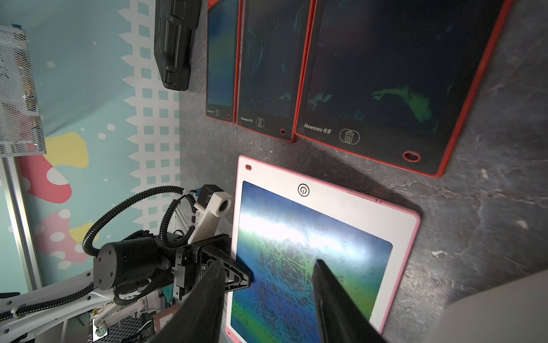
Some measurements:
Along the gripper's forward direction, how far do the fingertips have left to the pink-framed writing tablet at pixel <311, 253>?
The pink-framed writing tablet at pixel <311, 253>: 8.0 centimeters.

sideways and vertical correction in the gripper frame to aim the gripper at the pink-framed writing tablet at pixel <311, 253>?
Shift 4.3 centimeters to the right and 7.7 centimeters down.

